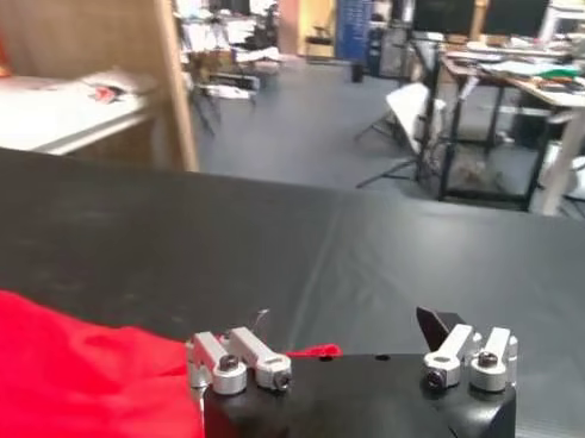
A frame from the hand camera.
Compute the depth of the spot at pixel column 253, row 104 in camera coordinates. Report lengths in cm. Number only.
427.6
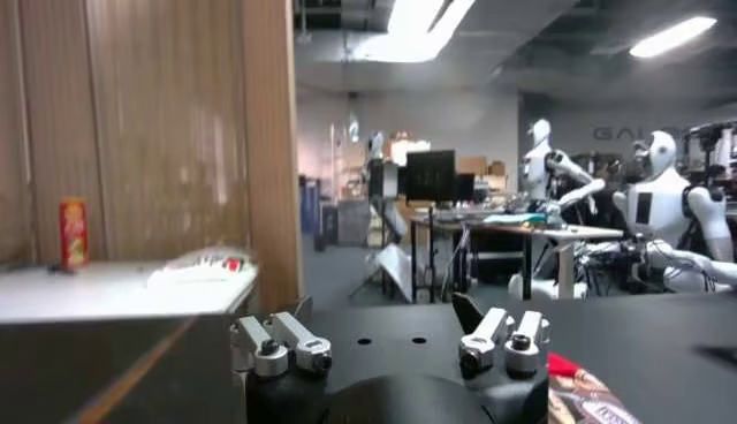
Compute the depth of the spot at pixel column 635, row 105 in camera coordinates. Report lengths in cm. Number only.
688.5
